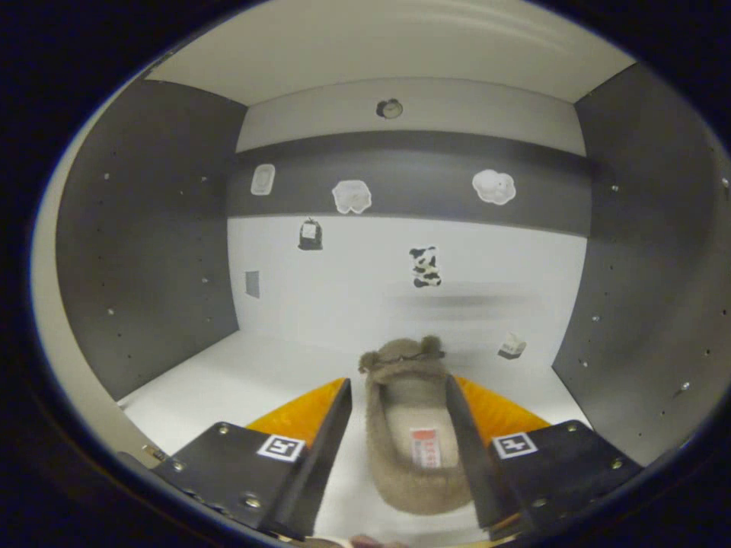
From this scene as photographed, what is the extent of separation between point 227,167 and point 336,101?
0.643ft

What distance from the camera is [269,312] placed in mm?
357

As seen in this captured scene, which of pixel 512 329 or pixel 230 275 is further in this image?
pixel 230 275

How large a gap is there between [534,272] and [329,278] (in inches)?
10.15

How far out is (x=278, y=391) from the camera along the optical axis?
24.4 cm

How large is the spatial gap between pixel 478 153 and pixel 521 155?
5.4 centimetres

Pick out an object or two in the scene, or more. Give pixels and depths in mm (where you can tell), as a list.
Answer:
- back wall (404, 274): 286 mm
- brown fuzzy shoe (408, 426)

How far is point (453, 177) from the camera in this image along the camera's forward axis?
0.24 meters

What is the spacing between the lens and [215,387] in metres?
0.23

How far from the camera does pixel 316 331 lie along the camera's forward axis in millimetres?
341

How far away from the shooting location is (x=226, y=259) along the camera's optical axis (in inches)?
13.76

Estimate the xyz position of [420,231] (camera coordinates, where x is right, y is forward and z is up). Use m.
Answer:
(0.062, 0.269, 0.055)

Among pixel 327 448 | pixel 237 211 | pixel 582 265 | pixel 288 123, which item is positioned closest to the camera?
pixel 327 448

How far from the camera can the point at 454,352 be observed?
0.29m

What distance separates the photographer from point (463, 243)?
25.9 centimetres

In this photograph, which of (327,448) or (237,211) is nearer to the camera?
(327,448)

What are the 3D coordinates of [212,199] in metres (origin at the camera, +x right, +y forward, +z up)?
(-0.231, 0.294, 0.123)

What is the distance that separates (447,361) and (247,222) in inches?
14.36
